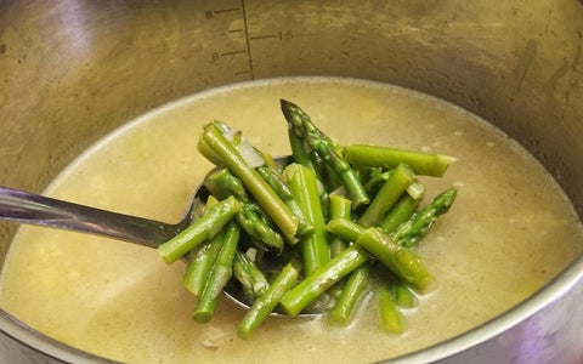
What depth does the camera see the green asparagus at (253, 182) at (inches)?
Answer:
About 17.8 inches from the camera.
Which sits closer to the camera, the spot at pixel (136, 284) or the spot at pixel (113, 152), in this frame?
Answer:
Should be the spot at pixel (136, 284).
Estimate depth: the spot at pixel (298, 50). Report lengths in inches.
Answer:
The depth is 22.4 inches.
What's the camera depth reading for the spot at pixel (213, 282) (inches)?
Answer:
Depth: 17.1 inches.
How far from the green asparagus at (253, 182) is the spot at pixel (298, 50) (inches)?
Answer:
I get 5.2 inches.
